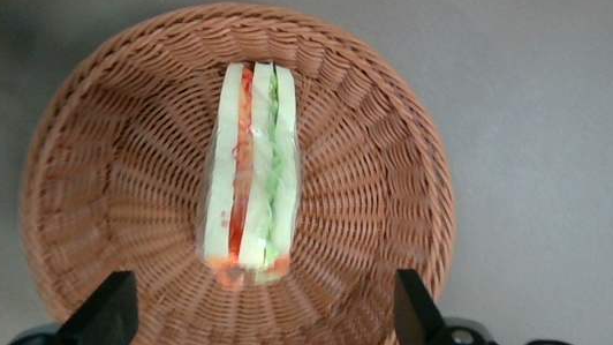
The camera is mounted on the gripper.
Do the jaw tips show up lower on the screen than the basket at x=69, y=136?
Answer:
yes
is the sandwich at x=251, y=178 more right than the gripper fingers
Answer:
no
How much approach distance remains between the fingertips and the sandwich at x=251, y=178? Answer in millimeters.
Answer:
91 millimeters
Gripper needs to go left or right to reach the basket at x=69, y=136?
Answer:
left
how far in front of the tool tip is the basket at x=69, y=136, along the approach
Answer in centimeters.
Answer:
14.5 centimeters
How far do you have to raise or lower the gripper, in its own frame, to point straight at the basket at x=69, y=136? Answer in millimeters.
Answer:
up by 25 millimeters
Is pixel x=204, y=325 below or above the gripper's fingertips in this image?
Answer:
below
